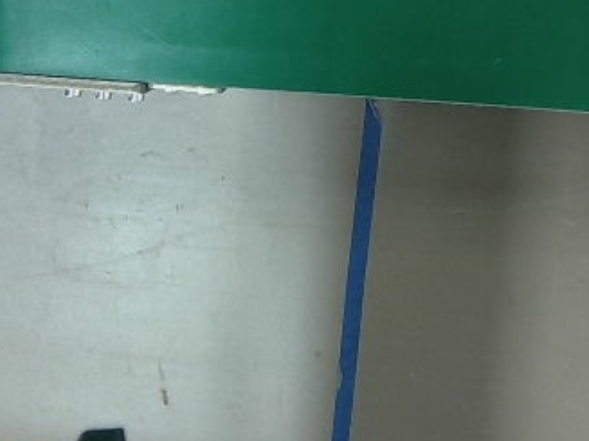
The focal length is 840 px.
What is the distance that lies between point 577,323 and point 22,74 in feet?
1.08

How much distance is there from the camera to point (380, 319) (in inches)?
19.22

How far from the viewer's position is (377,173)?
1.512 ft

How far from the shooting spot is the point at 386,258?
47.7 cm

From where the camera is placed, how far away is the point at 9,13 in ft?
1.23

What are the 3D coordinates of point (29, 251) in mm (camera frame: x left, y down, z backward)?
(148, 17, -483)

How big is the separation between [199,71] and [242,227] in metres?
0.12

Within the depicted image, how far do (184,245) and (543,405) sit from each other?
0.754 feet

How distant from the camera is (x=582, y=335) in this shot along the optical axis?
19.16 inches

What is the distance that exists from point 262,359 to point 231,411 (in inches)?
1.50

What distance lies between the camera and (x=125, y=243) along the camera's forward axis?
48.0cm

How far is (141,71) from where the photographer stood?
38.0 cm

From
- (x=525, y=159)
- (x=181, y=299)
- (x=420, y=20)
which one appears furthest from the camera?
(x=181, y=299)

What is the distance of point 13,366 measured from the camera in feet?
1.66

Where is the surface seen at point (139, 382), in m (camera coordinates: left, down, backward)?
(0.090, 0.093, -0.505)

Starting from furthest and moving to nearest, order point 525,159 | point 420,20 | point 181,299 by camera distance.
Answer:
point 181,299, point 525,159, point 420,20

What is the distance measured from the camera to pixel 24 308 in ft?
1.62

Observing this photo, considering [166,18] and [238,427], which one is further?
[238,427]

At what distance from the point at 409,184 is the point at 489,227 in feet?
0.17

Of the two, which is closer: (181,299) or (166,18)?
(166,18)

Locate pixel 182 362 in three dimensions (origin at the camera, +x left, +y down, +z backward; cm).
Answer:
(6.4, 8.2, -50.1)

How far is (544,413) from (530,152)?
0.524 ft

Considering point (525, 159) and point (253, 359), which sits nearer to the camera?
point (525, 159)
